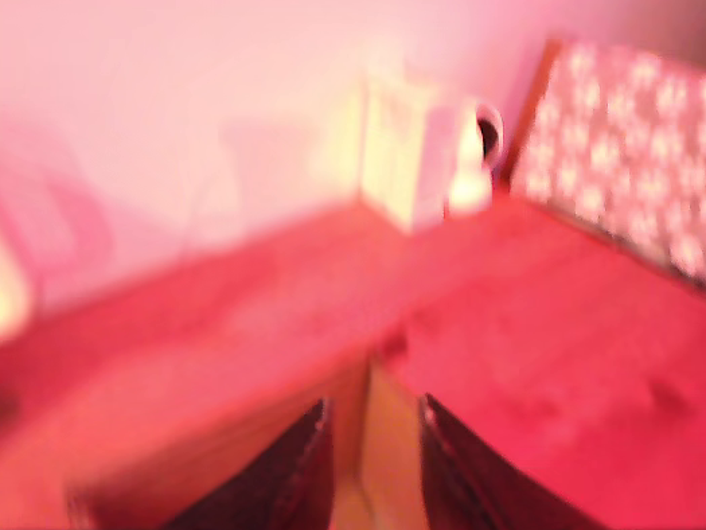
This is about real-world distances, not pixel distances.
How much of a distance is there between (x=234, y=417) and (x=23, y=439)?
0.894 feet

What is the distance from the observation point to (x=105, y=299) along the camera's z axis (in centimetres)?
56.8

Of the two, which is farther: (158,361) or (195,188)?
(195,188)

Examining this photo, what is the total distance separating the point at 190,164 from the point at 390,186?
22.5 centimetres

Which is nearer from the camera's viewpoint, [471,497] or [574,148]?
[471,497]

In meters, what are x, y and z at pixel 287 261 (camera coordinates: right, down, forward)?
(-0.068, -0.003, 0.628)

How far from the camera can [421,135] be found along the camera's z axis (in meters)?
0.611

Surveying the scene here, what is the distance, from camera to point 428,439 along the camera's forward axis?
0.353ft

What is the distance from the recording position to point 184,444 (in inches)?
9.75

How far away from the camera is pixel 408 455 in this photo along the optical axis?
29.3cm

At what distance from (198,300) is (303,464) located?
499 millimetres

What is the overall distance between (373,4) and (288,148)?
0.160 metres

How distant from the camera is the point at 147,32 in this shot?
18.69 inches

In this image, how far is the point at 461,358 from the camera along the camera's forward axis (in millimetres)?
534

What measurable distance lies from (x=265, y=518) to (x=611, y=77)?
70.2cm

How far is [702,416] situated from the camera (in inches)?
19.66

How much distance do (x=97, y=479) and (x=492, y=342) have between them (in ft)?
1.291

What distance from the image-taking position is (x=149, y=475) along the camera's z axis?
24.5cm

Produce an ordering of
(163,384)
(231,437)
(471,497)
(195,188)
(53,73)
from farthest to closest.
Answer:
(195,188) > (163,384) > (53,73) > (231,437) > (471,497)

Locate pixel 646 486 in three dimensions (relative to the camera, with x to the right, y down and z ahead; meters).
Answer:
(0.215, 0.163, 0.445)

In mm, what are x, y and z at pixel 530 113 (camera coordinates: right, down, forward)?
(214, -183, 740)

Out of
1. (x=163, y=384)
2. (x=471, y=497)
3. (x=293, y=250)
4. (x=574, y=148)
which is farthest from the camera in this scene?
(x=574, y=148)

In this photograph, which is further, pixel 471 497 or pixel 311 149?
pixel 311 149
